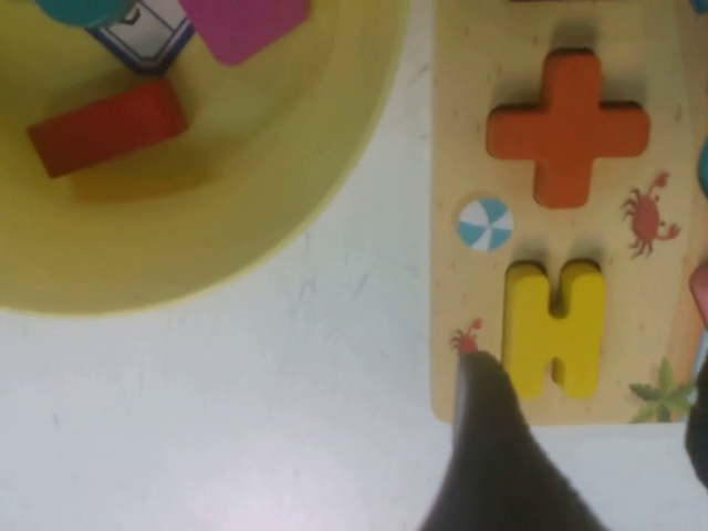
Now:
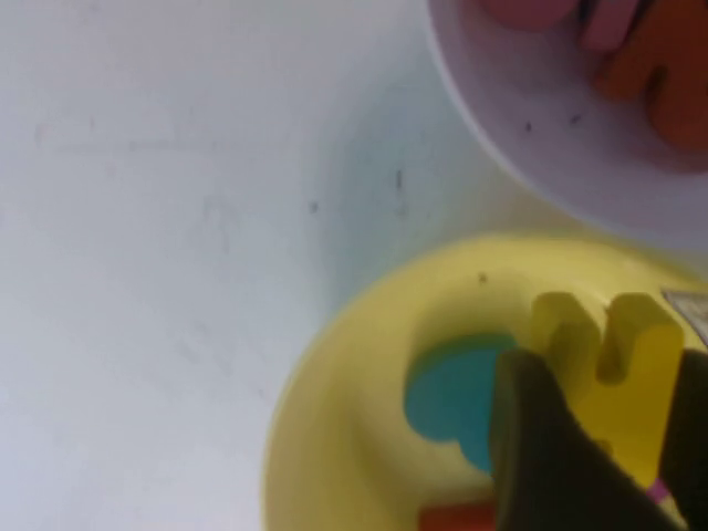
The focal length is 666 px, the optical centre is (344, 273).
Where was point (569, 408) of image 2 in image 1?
on the gripper
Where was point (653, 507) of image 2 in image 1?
on the gripper
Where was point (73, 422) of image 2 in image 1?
out of view
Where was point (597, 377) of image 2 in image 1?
moved
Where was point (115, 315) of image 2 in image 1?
out of view
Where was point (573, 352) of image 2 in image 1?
moved
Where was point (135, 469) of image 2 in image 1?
out of view
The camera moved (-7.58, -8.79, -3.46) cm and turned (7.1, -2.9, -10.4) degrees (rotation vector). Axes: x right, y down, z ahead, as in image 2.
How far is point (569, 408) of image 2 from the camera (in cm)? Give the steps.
Same point in image 1: it moves with the camera, so can't triangulate
Estimated depth ≈ 9.3 cm
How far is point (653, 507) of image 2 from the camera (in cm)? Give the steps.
Same point in image 1: it moves with the camera, so can't triangulate
Estimated depth ≈ 6.9 cm
